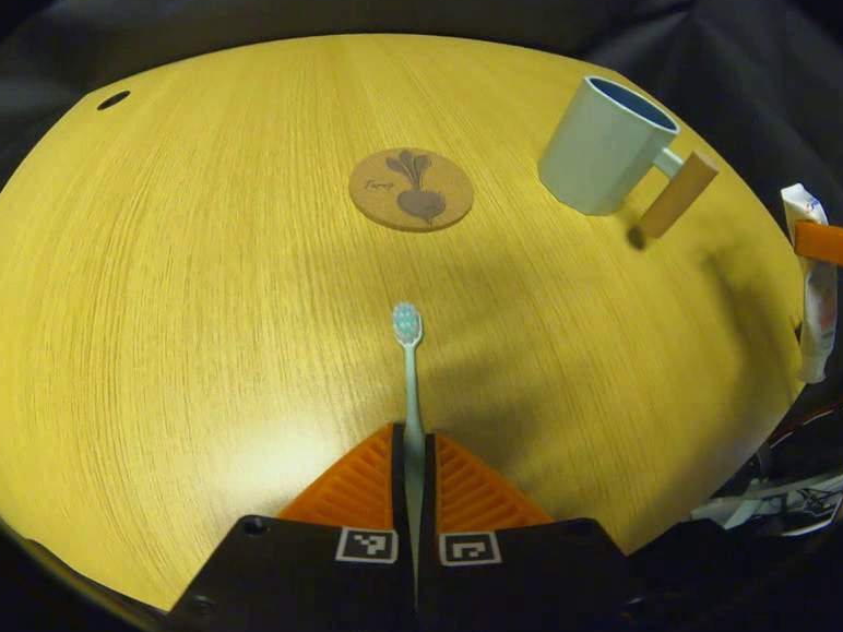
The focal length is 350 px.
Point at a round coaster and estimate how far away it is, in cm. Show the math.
Location: (412, 189)
Endpoints: (349, 189), (472, 189)
Apparent span = 472 − 349 = 123 px
Real span ≈ 7.9 cm
Distance = focal length × real span / apparent span = 350 × 7.9 / 123 = 22.5 cm
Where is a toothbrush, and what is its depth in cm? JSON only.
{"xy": [406, 320], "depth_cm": 16.6}
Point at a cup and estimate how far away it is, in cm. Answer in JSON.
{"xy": [616, 132], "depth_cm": 16.0}
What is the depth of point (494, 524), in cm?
7.6
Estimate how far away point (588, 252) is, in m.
0.210
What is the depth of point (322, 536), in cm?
6.3
